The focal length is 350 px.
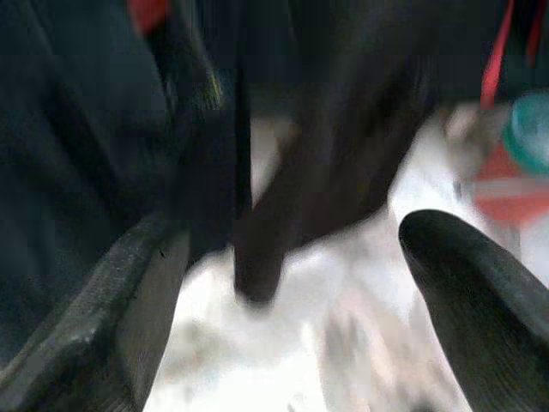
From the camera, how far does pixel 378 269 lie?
0.86m

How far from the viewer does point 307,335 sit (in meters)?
0.77

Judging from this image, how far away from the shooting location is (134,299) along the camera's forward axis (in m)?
0.06

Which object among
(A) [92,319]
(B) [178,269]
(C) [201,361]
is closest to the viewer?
(A) [92,319]

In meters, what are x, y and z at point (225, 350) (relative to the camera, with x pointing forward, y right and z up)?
(0.742, -0.111, -0.310)

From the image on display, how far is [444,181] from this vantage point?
1006mm

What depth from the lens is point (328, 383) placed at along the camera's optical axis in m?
0.73

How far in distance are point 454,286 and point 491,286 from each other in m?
0.01

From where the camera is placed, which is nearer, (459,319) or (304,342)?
(459,319)

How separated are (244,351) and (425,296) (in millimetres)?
722

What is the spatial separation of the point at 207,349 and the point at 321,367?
0.807 ft

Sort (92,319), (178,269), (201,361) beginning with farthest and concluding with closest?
1. (201,361)
2. (178,269)
3. (92,319)

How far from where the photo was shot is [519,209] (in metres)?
0.98

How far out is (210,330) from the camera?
2.492 feet

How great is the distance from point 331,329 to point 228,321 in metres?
0.23

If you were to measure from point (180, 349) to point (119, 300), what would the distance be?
756 millimetres

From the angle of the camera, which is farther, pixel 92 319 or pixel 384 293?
pixel 384 293

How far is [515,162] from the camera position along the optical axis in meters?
0.86

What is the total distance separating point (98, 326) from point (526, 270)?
0.254 ft

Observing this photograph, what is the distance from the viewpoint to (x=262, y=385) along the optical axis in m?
0.72

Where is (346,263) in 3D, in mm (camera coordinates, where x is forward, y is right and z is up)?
(864, 169, -144)

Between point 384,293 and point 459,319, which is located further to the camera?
point 384,293

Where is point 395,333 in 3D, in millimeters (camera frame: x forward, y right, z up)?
(796, 270, -294)
